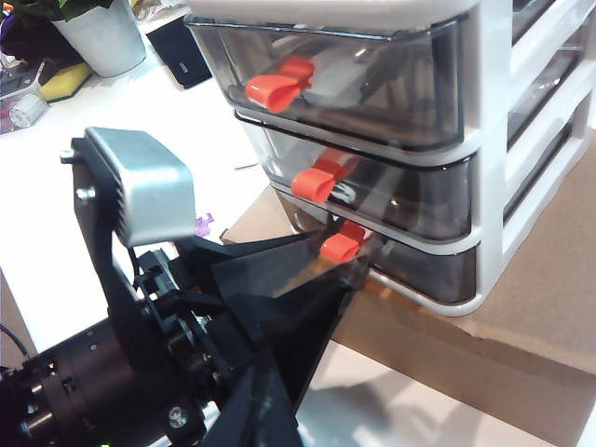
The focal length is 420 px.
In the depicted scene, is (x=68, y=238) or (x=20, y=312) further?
(x=68, y=238)

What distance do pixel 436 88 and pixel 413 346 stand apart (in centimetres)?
17.4

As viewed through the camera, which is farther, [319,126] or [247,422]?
[319,126]

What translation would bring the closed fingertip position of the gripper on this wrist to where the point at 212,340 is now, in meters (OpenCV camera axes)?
(-0.024, 0.006, 0.059)

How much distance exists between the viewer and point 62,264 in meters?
0.497

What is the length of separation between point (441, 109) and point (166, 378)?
0.435 ft

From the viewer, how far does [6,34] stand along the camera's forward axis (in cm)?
94.6

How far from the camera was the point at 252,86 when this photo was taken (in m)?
0.162

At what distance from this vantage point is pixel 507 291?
216mm

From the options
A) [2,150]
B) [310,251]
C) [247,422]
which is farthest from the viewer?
[2,150]

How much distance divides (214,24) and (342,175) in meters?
0.082

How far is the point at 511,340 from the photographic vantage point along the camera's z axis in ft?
0.655

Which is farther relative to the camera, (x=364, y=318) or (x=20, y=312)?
(x=20, y=312)

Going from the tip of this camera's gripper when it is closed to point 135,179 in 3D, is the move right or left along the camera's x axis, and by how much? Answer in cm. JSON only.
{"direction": "left", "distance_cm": 3.8}

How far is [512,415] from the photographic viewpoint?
0.246m

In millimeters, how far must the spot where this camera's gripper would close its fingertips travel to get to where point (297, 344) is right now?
95

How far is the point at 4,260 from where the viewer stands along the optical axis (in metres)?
0.538

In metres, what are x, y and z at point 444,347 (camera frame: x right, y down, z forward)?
(0.079, 0.070, 0.238)

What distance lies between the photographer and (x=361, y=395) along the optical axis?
0.959ft

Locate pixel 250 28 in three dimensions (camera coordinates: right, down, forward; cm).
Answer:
(-2.0, -7.4, 16.1)

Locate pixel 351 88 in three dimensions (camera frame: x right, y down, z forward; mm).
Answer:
(17, -47, 150)

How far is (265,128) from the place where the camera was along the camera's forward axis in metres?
0.204

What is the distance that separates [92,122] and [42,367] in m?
0.706

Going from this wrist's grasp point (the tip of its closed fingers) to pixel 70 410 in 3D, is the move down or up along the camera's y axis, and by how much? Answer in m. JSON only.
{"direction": "down", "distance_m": 0.030}

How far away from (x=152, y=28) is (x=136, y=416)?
1.123 meters

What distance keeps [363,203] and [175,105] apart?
1.995ft

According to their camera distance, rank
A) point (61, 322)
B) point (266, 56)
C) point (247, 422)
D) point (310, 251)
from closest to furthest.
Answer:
point (247, 422), point (266, 56), point (310, 251), point (61, 322)
